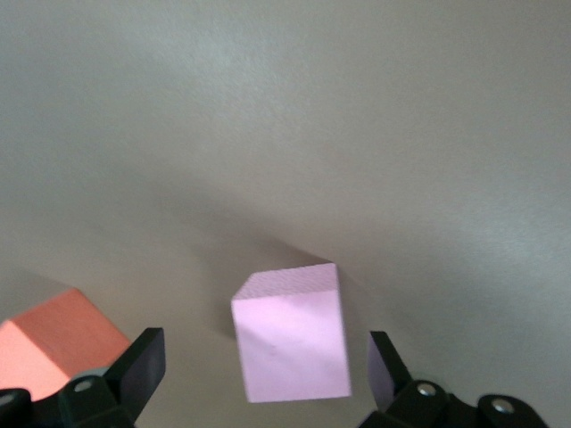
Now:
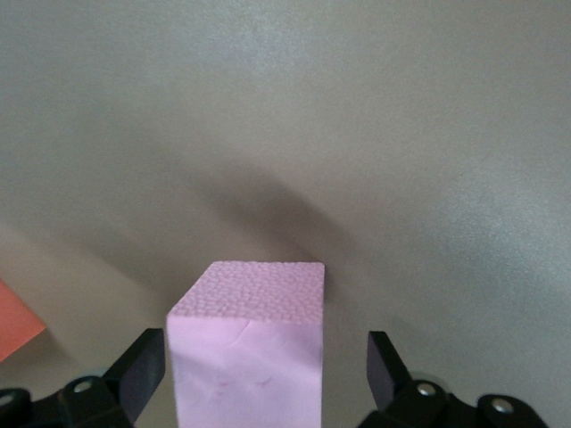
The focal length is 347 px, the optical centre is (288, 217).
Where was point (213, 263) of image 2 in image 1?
[253, 273]
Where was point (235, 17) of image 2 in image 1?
[258, 103]
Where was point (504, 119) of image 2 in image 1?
[447, 148]
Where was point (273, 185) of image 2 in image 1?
[293, 211]
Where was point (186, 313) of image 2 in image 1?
[244, 298]
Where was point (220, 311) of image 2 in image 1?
[267, 294]
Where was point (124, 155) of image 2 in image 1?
[186, 201]
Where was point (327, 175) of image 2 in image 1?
[331, 200]
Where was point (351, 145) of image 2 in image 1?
[345, 177]
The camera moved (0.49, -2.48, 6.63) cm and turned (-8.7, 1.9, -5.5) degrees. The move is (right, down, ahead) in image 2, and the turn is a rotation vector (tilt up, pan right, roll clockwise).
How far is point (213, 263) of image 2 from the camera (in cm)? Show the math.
Match in image 1: (253, 273)
Lens distortion: small
With the camera's turn undone = (253, 273) rotated by (8.7, -1.9, 5.5) degrees = (239, 216)
Disparity in y = 216 - 263 = -47 px
Pixels from centre = 216 - 217 = -1 px
Depth = (focal length * move down - pixels from centre * move ahead) / disparity = (347 * (-2.48) - (-1) * 6.63) / (-47) = (-860.56 - (-6.63)) / (-47) = -853.93 / (-47) = 18.2 cm
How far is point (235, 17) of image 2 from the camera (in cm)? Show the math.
Match in image 1: (258, 103)
Lens distortion: small
With the camera's turn undone = (258, 103) rotated by (8.7, -1.9, 5.5) degrees = (258, 38)
Disparity in x = 258 - 235 = 23 px
Pixels from centre = 258 - 288 = -30 px
Depth = (focal length * move right - pixels from centre * move ahead) / disparity = (347 * 0.49 - (-30) * 6.63) / 23 = (170.03 - (-198.9)) / 23 = 368.93 / 23 = 16.0 cm
